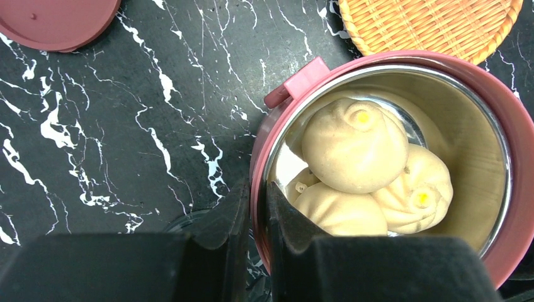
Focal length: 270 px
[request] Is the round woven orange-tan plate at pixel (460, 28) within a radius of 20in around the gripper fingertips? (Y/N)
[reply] Y
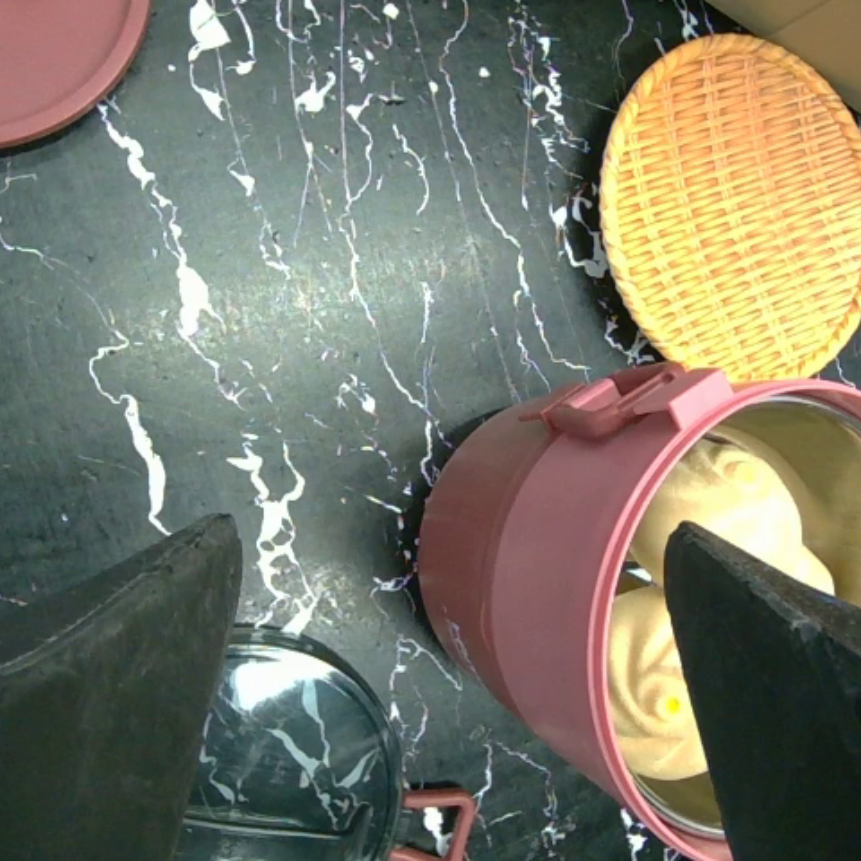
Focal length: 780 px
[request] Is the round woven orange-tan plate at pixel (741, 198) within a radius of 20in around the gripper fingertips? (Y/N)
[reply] Y
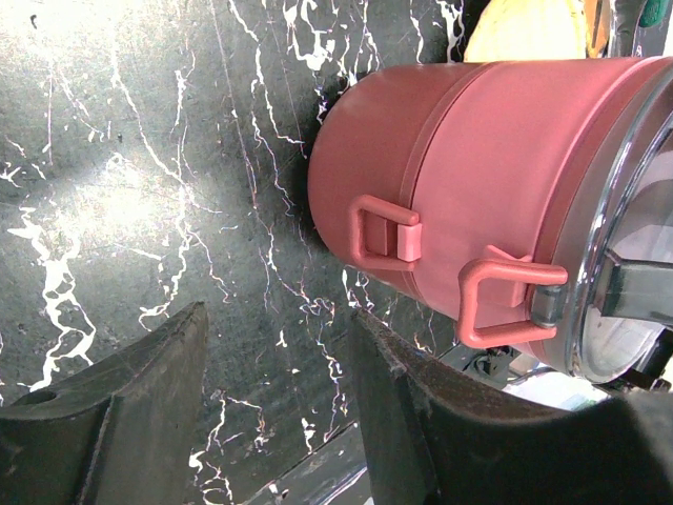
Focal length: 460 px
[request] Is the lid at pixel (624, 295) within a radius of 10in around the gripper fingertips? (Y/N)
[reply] Y
